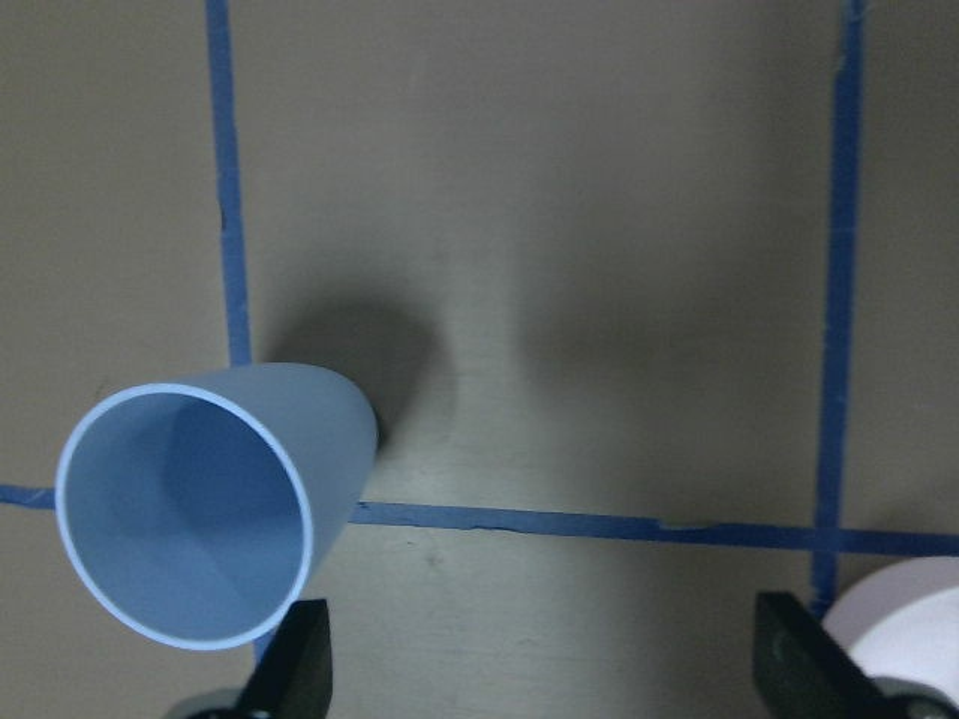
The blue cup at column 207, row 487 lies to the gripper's left.
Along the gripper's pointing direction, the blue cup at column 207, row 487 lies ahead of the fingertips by 10.2 cm.
